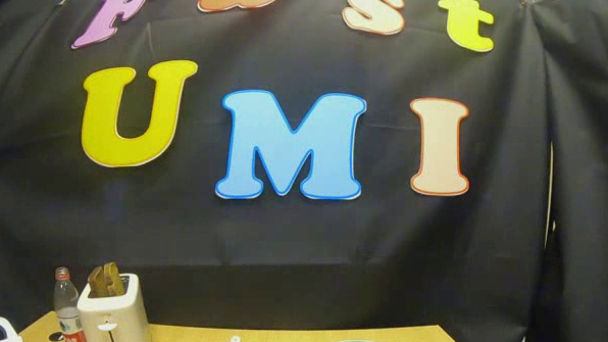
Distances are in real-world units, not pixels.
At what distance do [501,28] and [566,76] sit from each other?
0.294 metres

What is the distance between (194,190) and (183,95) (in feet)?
0.906

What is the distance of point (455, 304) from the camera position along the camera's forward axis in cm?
73.0

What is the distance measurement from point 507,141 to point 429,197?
31.1 cm

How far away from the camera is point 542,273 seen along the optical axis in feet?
2.280

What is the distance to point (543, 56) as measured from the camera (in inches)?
33.36

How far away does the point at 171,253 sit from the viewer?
725 mm

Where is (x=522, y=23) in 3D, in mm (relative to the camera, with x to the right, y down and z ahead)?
(708, -682, 894)

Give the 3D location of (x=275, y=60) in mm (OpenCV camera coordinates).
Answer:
(-85, -330, 818)

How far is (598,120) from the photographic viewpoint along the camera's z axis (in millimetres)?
626

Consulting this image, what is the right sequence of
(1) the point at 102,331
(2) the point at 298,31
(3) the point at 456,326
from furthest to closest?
1. (2) the point at 298,31
2. (3) the point at 456,326
3. (1) the point at 102,331

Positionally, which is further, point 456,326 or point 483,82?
point 483,82

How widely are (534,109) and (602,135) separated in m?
0.234

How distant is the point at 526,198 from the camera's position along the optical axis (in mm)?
749

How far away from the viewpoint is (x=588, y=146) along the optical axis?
0.650m

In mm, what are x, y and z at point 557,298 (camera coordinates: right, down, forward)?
(654, 341, 604)

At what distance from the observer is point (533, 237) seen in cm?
72.5

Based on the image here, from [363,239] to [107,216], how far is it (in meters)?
0.650

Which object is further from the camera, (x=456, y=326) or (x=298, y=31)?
(x=298, y=31)

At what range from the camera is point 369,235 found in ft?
2.475

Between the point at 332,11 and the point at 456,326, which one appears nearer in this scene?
the point at 456,326

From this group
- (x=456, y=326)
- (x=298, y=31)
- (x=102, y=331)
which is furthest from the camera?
(x=298, y=31)

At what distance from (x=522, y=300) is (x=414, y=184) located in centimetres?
49.0
